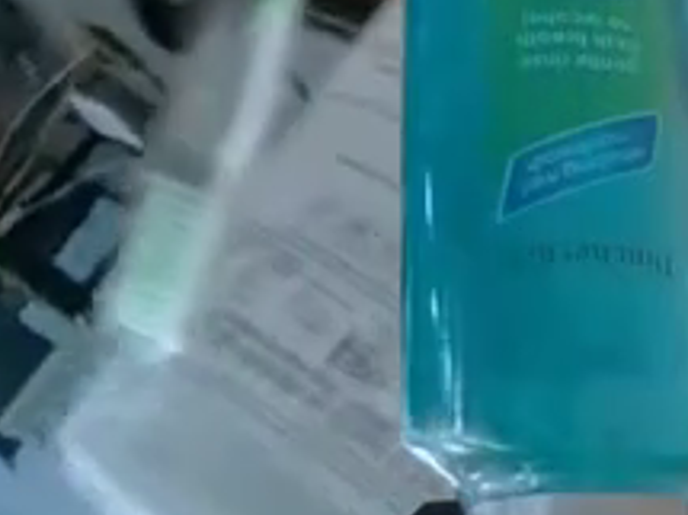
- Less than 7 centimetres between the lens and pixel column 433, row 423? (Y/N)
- N
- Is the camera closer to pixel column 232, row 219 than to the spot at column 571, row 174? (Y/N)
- N
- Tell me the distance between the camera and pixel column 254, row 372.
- 23.9 centimetres
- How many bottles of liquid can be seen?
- There is one bottle of liquid.
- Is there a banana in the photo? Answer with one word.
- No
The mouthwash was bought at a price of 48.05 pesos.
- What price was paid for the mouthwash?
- The mouthwash cost 48.05 pesos.
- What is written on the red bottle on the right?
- The bottle on the right is not red but teal, and its upside-down text includes the words "no alcohol".
